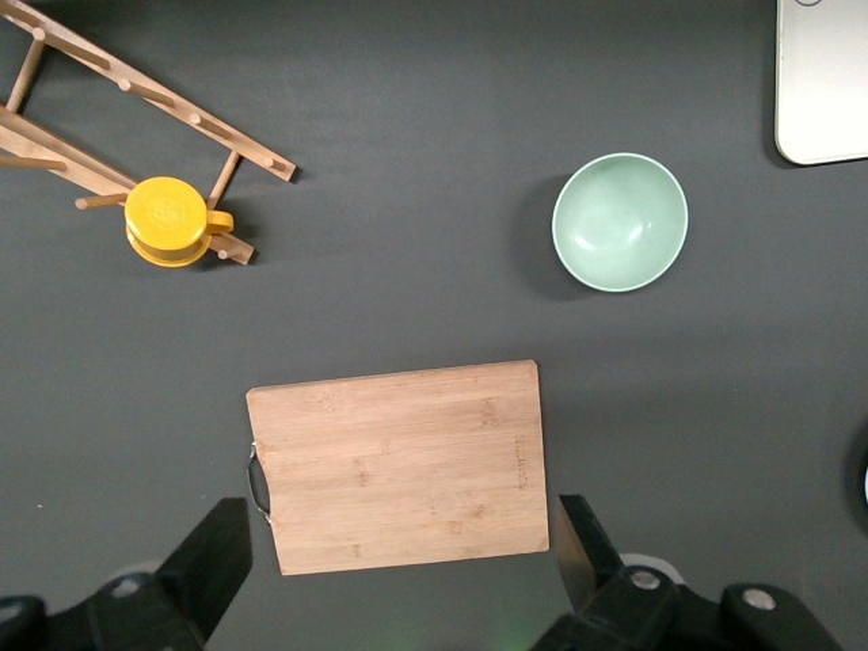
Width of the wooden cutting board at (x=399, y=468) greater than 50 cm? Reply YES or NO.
NO
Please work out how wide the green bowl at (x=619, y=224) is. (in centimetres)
13.3 cm
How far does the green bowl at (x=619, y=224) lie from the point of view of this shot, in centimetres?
55.9 cm
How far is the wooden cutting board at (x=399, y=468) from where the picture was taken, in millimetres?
612 mm
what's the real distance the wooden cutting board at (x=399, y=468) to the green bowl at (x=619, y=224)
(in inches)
14.4 in
